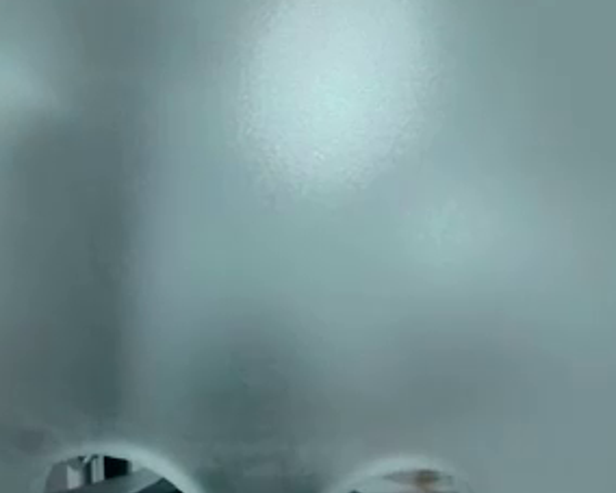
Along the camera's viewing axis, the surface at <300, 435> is 0.084 m out.
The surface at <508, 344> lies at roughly 0.099 m from the camera.
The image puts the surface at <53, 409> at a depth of 0.078 m.
